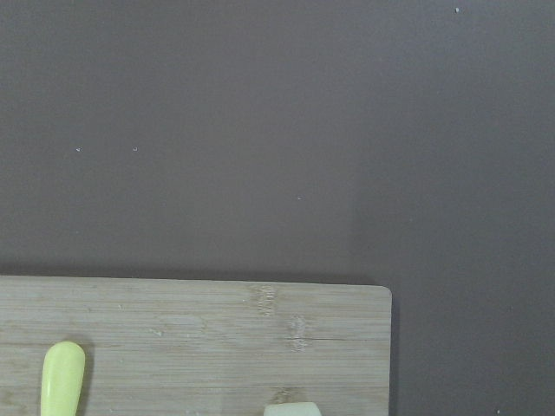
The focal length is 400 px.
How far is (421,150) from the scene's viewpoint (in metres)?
0.292

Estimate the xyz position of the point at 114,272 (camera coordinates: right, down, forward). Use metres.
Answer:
(-0.105, 0.040, 0.259)

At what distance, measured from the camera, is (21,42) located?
260mm

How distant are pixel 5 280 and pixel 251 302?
146 millimetres

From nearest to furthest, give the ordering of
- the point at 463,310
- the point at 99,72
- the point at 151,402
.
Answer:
1. the point at 151,402
2. the point at 99,72
3. the point at 463,310

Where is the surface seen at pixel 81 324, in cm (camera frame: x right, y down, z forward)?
(-11.7, 6.8, 24.0)

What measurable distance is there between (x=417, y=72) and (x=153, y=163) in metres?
0.199

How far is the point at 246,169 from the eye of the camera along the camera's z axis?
10.81 inches

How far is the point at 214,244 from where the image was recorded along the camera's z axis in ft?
0.883

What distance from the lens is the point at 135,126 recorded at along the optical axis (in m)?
0.266

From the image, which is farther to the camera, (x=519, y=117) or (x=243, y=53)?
(x=519, y=117)

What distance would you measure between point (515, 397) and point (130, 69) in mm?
356

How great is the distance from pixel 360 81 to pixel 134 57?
156mm

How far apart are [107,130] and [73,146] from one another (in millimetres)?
24

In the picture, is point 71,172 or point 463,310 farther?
point 463,310

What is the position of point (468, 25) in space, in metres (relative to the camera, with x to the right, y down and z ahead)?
(0.143, -0.139, 0.302)

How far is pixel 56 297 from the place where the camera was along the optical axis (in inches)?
9.43

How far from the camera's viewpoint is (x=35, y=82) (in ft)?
0.851

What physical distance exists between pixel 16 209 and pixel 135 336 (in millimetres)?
111

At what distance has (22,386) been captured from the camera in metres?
0.233

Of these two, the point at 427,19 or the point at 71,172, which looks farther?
the point at 427,19

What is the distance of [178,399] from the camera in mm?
245

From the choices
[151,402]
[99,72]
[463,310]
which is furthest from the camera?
[463,310]
